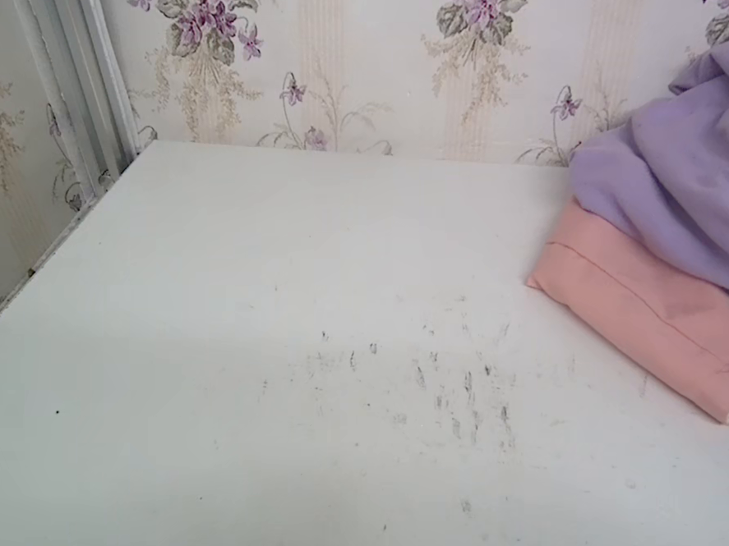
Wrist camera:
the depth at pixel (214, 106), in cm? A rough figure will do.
51 cm from the camera.
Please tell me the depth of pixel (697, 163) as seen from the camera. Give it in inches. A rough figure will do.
13 in, roughly.
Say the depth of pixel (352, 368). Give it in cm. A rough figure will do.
It's roughly 30 cm from the lens.
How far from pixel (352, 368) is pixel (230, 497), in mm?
The distance is about 89 mm.
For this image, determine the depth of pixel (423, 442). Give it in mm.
262 mm, roughly.
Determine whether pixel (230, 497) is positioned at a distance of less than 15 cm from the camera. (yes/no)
no
